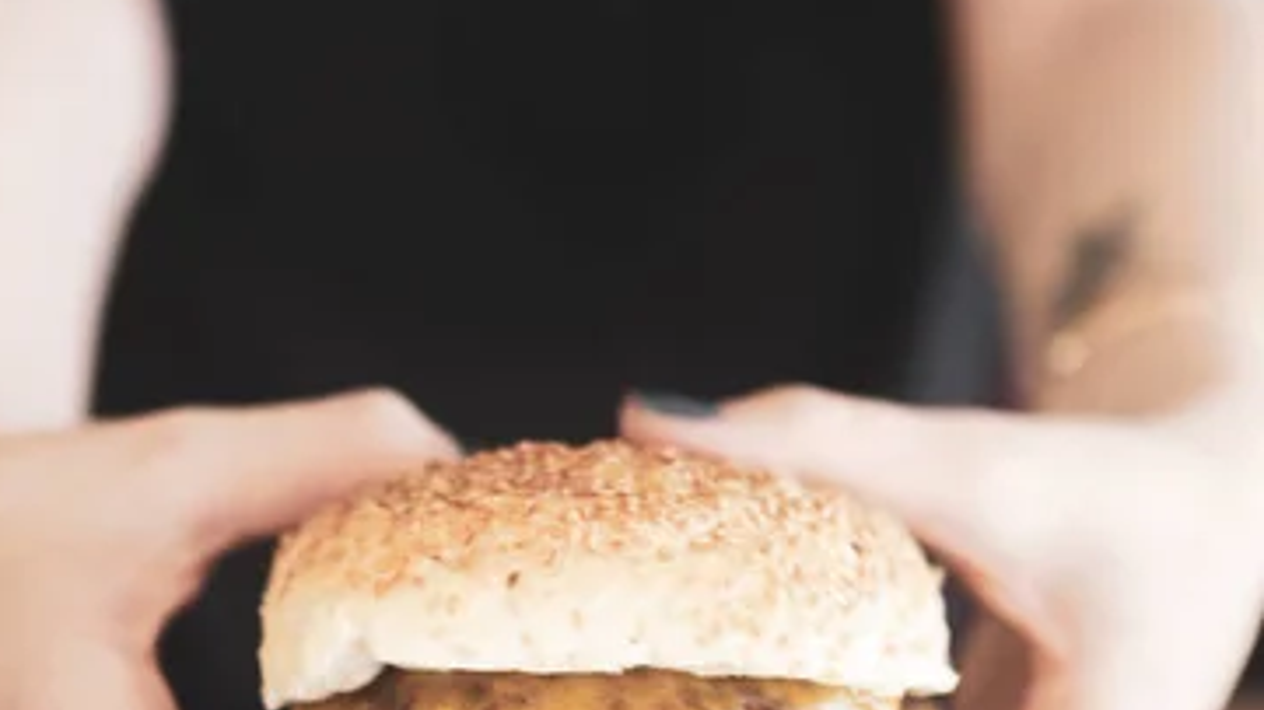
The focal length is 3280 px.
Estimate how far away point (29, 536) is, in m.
0.488
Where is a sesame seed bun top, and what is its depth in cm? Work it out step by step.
Pixel: (600, 575)
Edges: (271, 575), (936, 582)
Size in pixels = sqrt((936 - 271)^2 + (582 - 575)^2) = 665 px
True size ≈ 10.0 cm
Depth = focal length * true size / size in pixels = 3280 * 10.0 / 665 = 49.3 cm
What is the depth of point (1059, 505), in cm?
49.5
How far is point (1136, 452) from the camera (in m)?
0.498
